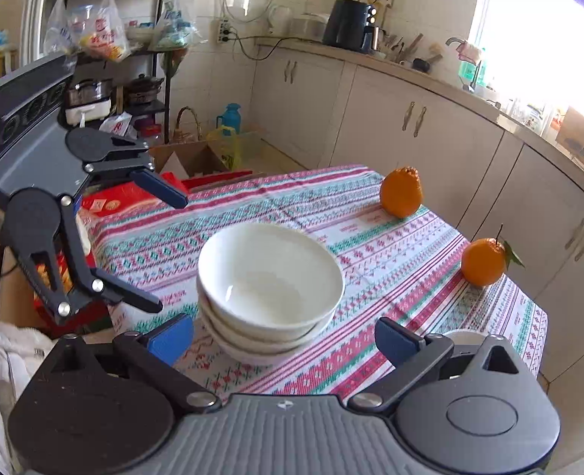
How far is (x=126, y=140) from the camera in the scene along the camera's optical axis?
0.679 feet

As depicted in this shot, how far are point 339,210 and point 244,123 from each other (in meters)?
1.627

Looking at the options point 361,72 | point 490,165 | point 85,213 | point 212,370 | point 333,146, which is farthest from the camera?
point 333,146

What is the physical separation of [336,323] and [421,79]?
105.5 centimetres

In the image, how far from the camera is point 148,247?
0.316 m

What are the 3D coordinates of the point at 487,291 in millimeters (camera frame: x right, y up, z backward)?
(337, -88, -391)

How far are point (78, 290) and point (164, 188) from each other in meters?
0.122

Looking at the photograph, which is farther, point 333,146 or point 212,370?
point 333,146

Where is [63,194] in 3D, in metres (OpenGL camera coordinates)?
(-0.152, 0.032, -0.140)

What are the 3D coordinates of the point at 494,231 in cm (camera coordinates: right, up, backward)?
(78.4, 3.7, -88.3)

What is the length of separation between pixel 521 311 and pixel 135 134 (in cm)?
141.1

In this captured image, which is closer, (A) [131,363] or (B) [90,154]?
(A) [131,363]

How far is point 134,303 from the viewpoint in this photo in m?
0.157

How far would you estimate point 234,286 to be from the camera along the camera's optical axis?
0.234 m

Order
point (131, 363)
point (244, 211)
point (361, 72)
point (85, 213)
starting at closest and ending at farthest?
point (131, 363) < point (244, 211) < point (85, 213) < point (361, 72)

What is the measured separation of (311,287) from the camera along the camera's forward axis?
23.3 centimetres

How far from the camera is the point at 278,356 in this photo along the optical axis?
0.623ft

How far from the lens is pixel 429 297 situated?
0.349m

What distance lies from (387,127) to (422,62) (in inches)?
22.96

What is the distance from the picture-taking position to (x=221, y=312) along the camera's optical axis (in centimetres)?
16.9

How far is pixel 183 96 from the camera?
4.891ft

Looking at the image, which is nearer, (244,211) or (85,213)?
(244,211)

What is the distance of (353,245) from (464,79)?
1394 millimetres
